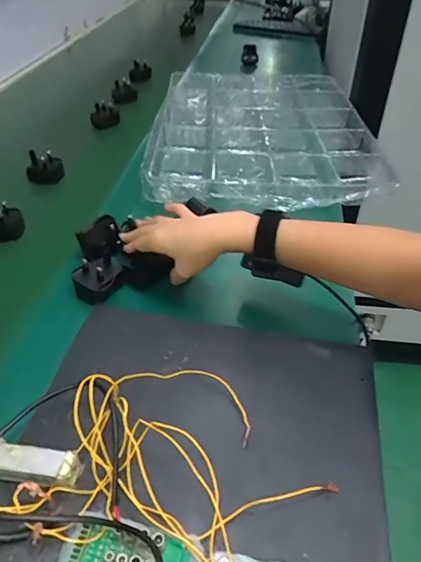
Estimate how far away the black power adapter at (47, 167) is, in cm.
70.2
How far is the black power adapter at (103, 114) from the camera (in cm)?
85.9
